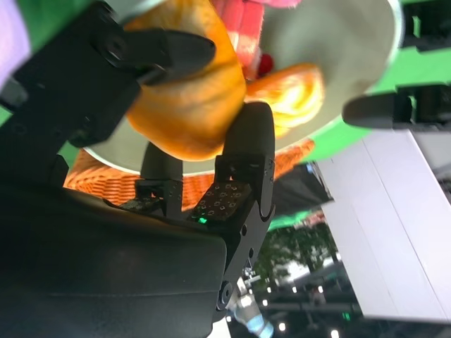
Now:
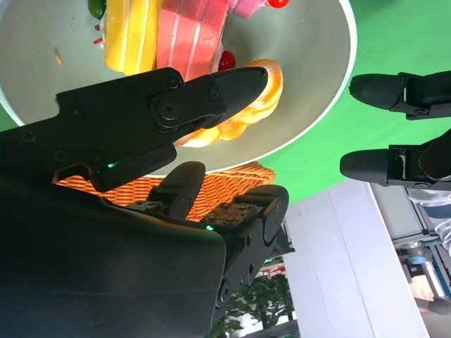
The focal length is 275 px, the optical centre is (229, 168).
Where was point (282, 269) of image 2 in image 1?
[321, 216]
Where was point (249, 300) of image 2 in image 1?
[292, 248]
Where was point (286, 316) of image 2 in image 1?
[330, 257]
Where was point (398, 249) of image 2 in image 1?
[441, 180]
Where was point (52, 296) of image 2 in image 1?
on the gripper
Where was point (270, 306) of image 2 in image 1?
[313, 251]
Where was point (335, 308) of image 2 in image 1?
[379, 246]
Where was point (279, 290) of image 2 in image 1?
[320, 235]
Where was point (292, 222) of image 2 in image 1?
[326, 170]
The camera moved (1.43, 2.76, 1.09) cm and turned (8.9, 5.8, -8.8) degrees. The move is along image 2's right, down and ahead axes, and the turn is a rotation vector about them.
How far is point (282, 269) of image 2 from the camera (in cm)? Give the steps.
Match in image 1: (321, 216)
Lens distortion: small
Without the rotation = (321, 216) rotated by (-8.9, -5.8, 8.8) degrees = (283, 271)
Shift in y = 271 - 269 = 2 px, too small to triangulate
Depth by eye ≈ 295.0 cm
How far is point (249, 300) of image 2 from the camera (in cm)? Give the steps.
Match in image 1: (292, 248)
Lens distortion: small
Without the rotation = (292, 248) rotated by (-8.9, -5.8, 8.8) degrees = (249, 302)
Shift in y = 302 - 300 = 2 px, too small to triangulate
Depth by eye ≈ 381.3 cm
